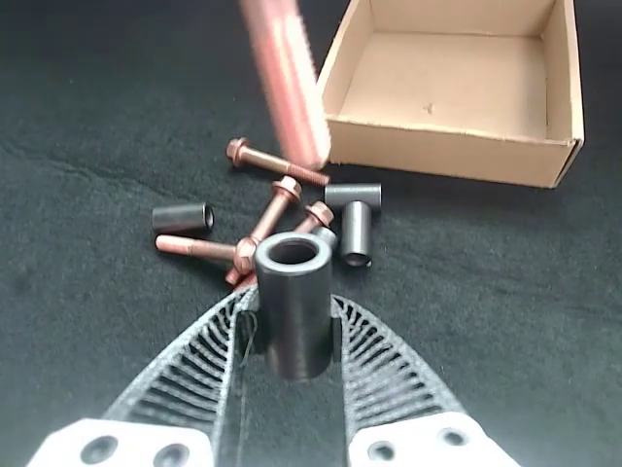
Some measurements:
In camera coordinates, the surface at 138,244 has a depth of 29.3 centimetres.
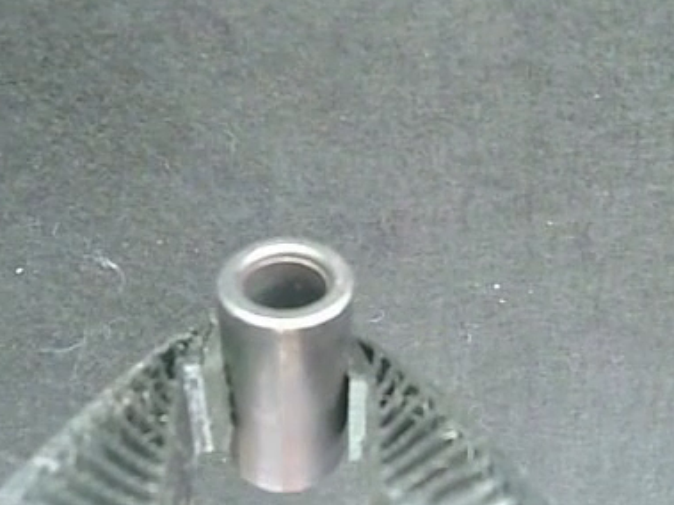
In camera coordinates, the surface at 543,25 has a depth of 19.6 centimetres.
